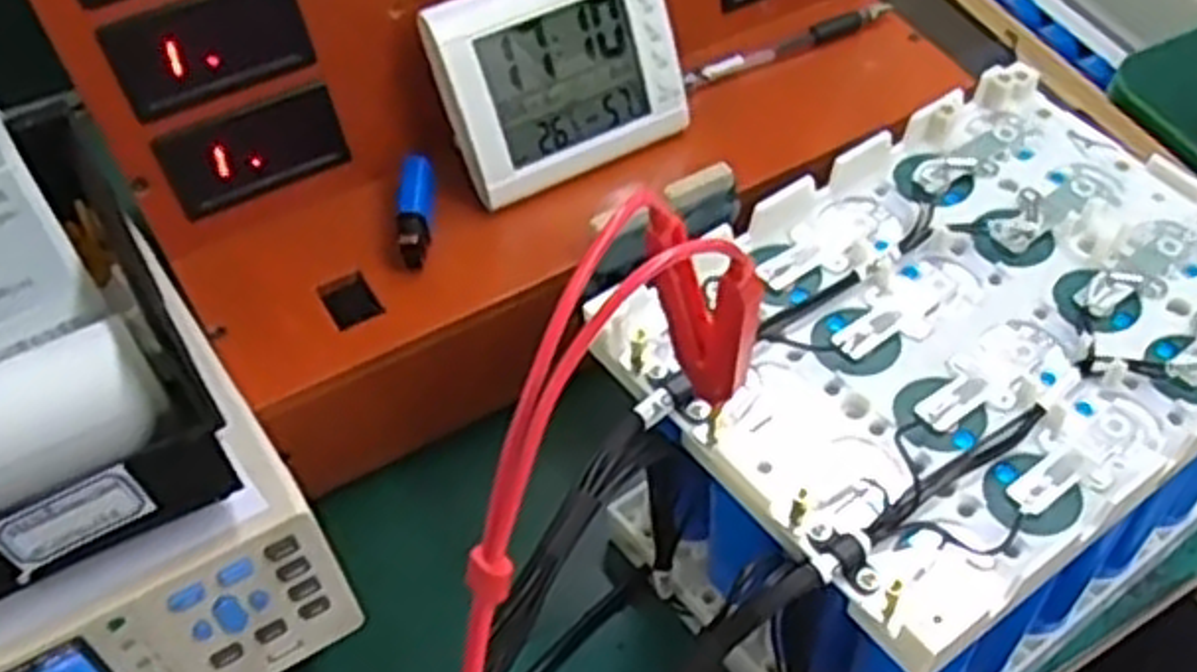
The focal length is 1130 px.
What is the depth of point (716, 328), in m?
0.327
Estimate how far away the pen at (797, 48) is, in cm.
60.0
